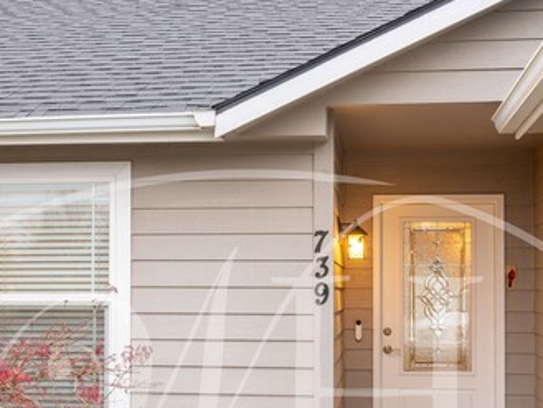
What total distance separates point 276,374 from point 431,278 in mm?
2195

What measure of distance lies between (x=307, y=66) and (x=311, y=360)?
5.49ft

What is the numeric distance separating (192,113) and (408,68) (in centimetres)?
125

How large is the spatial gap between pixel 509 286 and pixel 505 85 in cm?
222

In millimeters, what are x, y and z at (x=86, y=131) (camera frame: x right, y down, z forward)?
(-1059, -414, 4724)

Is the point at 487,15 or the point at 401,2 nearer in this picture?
the point at 487,15

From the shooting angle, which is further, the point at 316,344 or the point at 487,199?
the point at 487,199

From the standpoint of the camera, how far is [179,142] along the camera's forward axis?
4838 mm

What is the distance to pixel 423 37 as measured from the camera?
4.53 m

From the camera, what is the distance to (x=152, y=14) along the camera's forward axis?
22.1 ft

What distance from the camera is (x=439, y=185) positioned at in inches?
257

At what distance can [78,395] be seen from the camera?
4.74 meters

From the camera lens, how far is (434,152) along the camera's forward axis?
651 cm

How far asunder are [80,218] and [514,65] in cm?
267

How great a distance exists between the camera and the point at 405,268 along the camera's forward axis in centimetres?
659

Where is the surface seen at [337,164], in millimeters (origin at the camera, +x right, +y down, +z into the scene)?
(451, -269, 5686)

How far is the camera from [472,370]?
639cm

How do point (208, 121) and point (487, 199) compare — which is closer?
point (208, 121)

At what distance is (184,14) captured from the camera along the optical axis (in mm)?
6671

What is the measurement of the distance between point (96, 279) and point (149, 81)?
1323 mm

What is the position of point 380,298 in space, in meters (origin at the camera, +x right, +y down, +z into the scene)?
(0.87, 0.75, 6.56)
